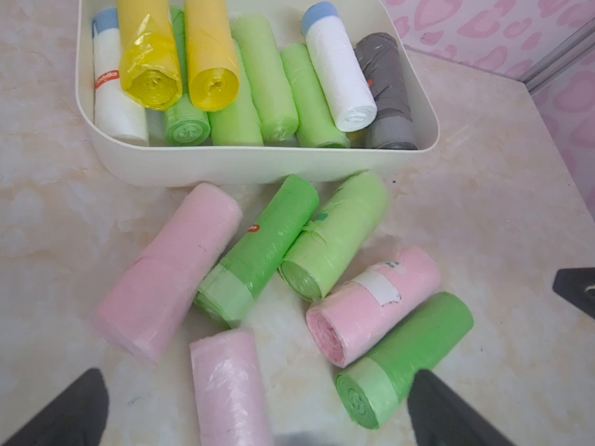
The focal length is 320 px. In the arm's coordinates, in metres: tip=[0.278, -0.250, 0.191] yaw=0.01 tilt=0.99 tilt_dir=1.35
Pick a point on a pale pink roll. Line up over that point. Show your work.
Pale pink roll: pixel (236, 415)
Spot straight below the gripper: (181, 386)
Error right in the picture ≈ 0.032 m
Error up in the picture ≈ -0.015 m
Picture right, in the arm's axes = (cos(yaw), sin(yaw)) = (cos(0.01), sin(0.01)) = (1.000, 0.010)
Picture up, in the arm's axes = (-sin(yaw), cos(yaw)) = (-0.010, 1.000)
Move = error right · picture right + error up · picture up = 0.032 · (1.000, 0.010) + (-0.015) · (-0.010, 1.000) = (0.032, -0.015) m
Target = tip + move = (0.278, -0.250) + (0.032, -0.015) = (0.310, -0.265) m
Length of the move = √(0.032² + (-0.015)²) = 0.035 m
Already lined up (within 0.02 m)? 0.035 ≥ 0.02, so no
